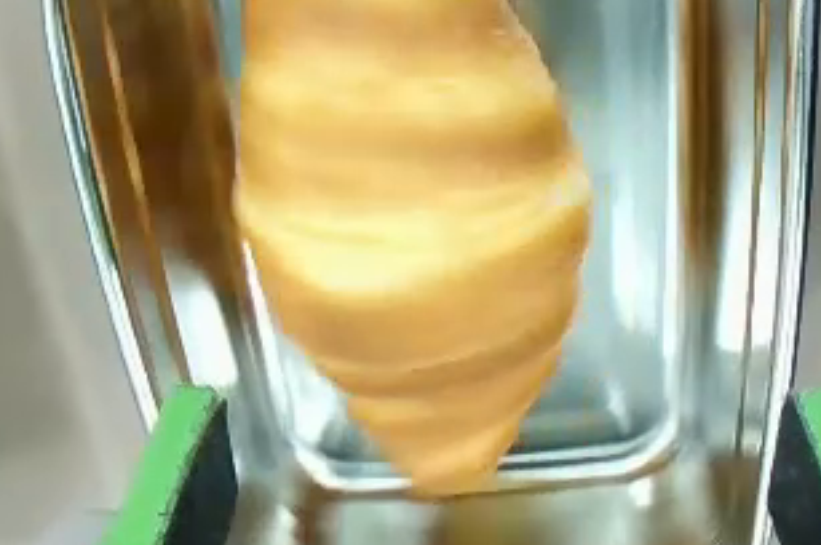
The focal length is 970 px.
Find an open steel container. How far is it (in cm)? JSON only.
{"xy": [739, 12], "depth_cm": 17.8}
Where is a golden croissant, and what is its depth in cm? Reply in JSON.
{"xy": [410, 207], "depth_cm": 16.8}
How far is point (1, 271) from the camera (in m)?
0.23
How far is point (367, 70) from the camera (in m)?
0.17
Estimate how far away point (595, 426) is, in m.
0.24
